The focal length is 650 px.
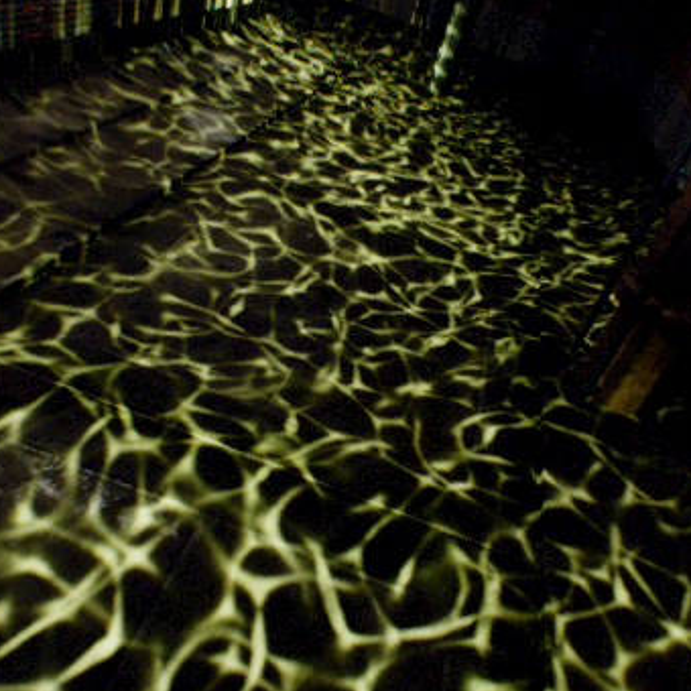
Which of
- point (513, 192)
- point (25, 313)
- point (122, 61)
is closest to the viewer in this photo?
point (25, 313)

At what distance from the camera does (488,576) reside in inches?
189

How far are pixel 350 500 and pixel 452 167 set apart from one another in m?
9.24

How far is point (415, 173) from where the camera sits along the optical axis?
39.5 feet

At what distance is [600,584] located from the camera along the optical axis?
4.83 meters

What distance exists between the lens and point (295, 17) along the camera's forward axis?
1851cm

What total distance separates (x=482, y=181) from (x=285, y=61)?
17.4ft

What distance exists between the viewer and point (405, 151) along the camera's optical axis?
12.7 m

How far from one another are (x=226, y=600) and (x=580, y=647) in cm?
240

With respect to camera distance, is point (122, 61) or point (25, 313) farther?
point (122, 61)

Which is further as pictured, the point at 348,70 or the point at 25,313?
the point at 348,70

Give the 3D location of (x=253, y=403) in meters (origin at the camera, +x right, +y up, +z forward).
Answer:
(-0.79, -0.50, 5.76)

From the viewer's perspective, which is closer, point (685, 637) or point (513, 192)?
point (685, 637)

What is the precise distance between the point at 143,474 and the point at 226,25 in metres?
11.6

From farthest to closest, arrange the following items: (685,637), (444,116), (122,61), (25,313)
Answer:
(444,116) > (122,61) > (25,313) > (685,637)

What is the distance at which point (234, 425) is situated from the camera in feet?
17.7

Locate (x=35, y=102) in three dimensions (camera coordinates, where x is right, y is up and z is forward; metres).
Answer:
(-3.78, 2.99, 8.17)

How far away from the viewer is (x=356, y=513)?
16.3 feet

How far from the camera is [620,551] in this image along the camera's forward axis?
201 inches

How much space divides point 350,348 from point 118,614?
3.62m

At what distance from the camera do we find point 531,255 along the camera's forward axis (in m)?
9.93

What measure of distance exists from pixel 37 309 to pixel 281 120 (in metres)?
7.17

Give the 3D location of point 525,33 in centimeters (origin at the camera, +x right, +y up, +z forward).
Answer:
(523, 899, 1835)
